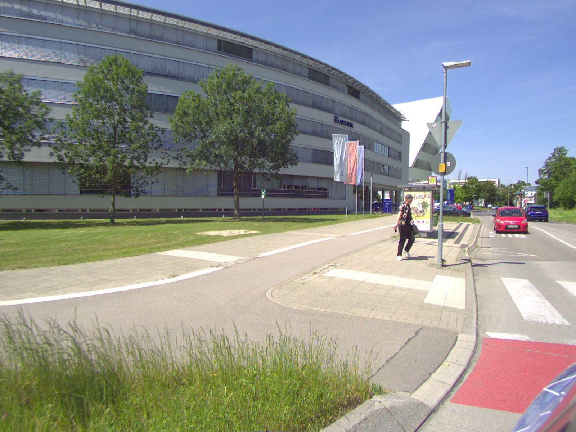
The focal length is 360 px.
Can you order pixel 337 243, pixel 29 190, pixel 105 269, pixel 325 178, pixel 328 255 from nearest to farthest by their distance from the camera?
pixel 105 269
pixel 328 255
pixel 337 243
pixel 29 190
pixel 325 178

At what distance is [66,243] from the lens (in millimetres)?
11129

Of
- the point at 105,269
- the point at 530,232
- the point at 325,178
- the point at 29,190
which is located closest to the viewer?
the point at 105,269

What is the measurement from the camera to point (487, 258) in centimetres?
1140

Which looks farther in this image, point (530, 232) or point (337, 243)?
point (530, 232)

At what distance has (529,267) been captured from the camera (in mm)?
9694

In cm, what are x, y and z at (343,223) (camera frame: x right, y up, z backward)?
(371, -47, -2427)

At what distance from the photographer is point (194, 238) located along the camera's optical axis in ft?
42.4

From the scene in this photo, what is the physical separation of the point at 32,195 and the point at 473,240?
106 feet

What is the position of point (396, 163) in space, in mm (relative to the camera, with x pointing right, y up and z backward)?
(20028, 9462, -67643)

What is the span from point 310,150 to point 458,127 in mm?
34980

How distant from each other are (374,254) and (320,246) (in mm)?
1956

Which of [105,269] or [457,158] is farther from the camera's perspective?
[457,158]

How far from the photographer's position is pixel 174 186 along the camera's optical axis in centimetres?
3414

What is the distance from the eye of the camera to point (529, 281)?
25.5ft

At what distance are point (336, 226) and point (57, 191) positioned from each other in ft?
80.2

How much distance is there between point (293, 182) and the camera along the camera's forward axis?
4269 centimetres

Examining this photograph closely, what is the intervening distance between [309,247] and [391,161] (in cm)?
5741

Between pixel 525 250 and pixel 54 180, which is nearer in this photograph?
pixel 525 250

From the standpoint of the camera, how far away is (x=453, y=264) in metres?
9.53

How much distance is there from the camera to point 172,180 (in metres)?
34.0

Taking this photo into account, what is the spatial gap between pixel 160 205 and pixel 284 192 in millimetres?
14614

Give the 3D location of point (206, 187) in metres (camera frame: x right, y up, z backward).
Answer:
(-8.34, 2.78, -35.82)
